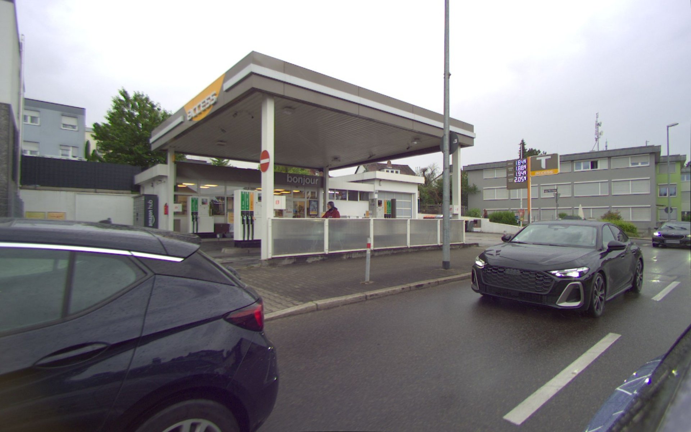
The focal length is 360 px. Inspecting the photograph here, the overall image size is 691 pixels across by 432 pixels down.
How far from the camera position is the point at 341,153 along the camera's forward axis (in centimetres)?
1877

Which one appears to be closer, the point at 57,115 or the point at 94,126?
the point at 94,126

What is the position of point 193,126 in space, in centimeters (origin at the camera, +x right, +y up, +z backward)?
(-525, 291, -1270)

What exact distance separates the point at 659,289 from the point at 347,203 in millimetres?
18598

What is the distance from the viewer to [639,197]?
1699 inches

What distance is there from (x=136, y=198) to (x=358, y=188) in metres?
13.4

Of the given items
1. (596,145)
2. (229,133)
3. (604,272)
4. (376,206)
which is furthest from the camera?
(596,145)

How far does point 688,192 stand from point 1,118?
83371 mm

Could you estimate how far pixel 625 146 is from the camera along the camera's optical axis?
44173 mm

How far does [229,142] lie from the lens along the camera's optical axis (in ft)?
52.3

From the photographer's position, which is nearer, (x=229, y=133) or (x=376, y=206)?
(x=229, y=133)

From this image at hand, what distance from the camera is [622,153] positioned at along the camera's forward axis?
44.2 metres

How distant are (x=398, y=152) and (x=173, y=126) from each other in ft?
35.3

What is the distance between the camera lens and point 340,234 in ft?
35.6

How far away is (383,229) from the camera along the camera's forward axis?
39.8ft

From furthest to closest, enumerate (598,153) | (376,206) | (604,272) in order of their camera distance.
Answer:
(598,153)
(376,206)
(604,272)

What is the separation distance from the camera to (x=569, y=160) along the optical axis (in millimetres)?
47901

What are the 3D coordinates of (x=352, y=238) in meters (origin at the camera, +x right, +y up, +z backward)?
(0.35, -0.81, -11.17)

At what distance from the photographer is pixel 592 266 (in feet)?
17.2

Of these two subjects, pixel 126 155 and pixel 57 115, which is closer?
pixel 126 155

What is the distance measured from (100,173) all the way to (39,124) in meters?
18.3

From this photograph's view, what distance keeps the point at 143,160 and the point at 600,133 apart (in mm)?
55570

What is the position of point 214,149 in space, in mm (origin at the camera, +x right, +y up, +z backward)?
(-6143, 2916, -17362)
